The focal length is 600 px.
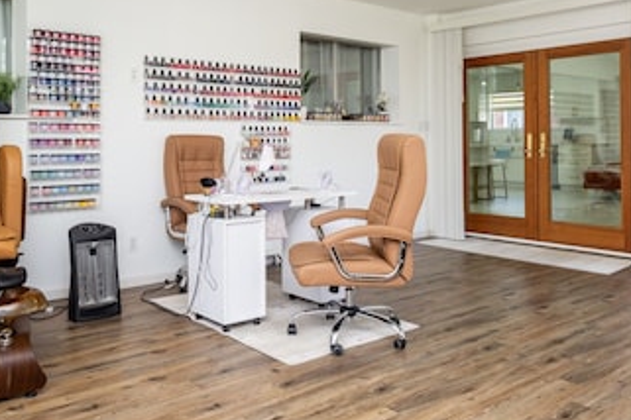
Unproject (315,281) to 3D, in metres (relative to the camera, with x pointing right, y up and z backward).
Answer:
(-0.02, -0.37, -3.23)

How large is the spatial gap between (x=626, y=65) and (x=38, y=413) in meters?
5.71

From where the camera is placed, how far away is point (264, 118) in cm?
535

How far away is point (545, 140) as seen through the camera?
21.3 ft

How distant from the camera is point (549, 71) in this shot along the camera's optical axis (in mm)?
6398

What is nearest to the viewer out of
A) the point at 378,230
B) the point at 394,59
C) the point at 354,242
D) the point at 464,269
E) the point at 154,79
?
the point at 378,230

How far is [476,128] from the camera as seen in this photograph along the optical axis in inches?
279

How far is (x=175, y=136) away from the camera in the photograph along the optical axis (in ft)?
14.8

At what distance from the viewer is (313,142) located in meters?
5.83

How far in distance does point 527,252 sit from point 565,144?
116cm

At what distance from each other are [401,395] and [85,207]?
2631 millimetres

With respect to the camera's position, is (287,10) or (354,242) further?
(287,10)

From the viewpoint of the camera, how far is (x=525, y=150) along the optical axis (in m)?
6.67

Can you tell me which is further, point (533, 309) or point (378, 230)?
point (533, 309)

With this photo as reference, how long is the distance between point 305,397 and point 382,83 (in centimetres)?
472

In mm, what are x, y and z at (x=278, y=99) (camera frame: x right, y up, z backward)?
(-355, 1020, -5442)

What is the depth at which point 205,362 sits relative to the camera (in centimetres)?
308

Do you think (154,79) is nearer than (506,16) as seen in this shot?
Yes

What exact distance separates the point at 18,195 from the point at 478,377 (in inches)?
99.7

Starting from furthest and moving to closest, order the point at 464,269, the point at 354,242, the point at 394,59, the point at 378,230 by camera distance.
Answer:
the point at 394,59 > the point at 464,269 > the point at 354,242 > the point at 378,230

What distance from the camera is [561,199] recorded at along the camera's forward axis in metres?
6.53

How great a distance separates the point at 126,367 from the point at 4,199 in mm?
1170

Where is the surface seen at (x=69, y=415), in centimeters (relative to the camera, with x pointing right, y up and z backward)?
(-102, -84, -246)
